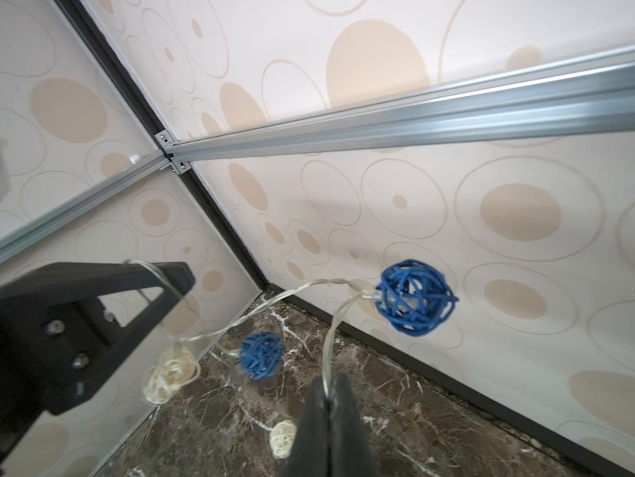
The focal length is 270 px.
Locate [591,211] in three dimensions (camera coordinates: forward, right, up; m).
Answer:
(0.183, 0.199, 0.018)

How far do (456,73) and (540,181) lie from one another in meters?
0.099

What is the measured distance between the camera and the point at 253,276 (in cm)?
82.5

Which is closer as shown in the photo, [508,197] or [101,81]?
[508,197]

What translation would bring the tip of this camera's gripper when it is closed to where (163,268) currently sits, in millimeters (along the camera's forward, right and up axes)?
(64, -94, 34)

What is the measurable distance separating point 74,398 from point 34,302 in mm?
51

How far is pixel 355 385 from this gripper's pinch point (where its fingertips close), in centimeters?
44.9

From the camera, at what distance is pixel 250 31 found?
0.926 feet

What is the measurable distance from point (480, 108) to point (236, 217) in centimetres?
60.5

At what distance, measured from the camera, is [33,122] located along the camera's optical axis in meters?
0.493

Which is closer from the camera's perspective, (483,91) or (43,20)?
(483,91)

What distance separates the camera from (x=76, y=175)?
54.1 cm

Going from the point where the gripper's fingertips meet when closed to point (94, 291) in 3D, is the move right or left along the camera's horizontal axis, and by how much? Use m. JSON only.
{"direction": "left", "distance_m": 0.122}

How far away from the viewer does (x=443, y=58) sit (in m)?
0.183

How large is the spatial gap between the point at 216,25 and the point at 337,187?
221 millimetres

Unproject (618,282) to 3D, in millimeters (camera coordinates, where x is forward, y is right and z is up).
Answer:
(201, 241, -32)

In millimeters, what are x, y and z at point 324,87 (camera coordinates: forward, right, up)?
(265, 8, 140)

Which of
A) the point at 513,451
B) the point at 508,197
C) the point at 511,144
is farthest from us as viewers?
the point at 513,451

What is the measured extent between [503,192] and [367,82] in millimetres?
146

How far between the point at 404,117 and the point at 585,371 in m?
0.325

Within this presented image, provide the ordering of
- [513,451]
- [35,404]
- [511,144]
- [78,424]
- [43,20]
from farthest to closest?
[78,424], [43,20], [513,451], [511,144], [35,404]

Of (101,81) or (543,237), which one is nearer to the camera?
(543,237)

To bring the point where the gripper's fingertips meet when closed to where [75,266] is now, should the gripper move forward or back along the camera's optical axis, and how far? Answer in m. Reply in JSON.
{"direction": "forward", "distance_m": 0.067}

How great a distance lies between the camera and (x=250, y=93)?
0.347 m

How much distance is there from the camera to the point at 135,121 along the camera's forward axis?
589 mm

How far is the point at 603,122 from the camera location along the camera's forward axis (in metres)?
0.126

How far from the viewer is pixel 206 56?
35.5cm
